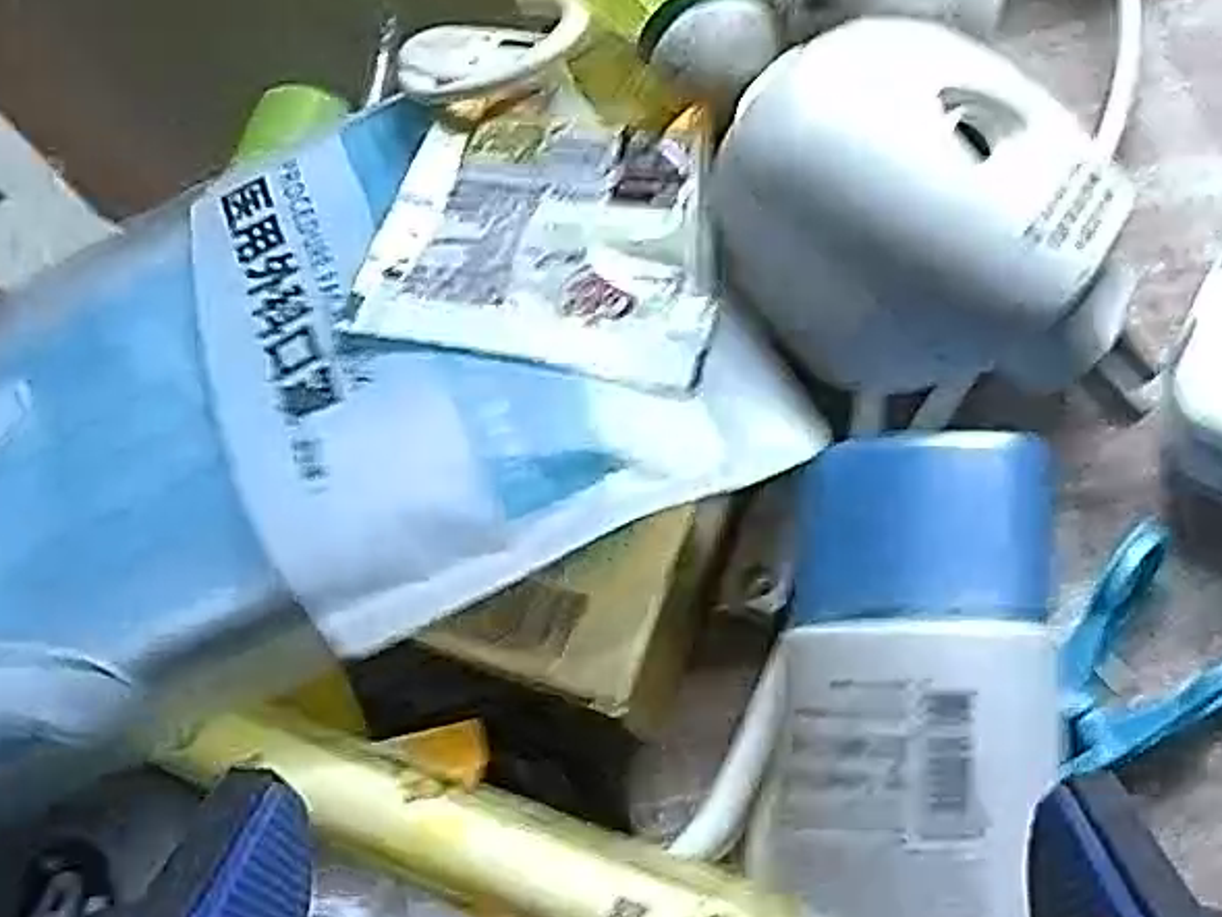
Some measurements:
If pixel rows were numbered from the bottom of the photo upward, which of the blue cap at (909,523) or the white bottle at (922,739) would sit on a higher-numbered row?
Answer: the blue cap
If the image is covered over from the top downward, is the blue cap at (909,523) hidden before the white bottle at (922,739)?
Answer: yes
